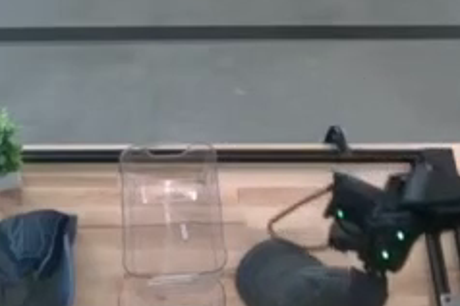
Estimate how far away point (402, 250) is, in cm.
85.0
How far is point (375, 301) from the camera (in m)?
0.872
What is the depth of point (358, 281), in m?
0.885
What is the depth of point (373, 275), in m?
0.897
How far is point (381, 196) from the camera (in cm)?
80.9
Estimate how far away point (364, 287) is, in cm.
88.1
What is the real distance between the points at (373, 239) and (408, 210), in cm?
11.7
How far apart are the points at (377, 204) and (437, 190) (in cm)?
8.1
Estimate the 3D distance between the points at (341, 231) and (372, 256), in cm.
5.7
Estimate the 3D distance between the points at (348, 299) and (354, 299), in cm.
1.0
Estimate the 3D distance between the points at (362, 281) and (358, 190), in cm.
14.7
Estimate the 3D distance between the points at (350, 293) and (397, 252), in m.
0.085
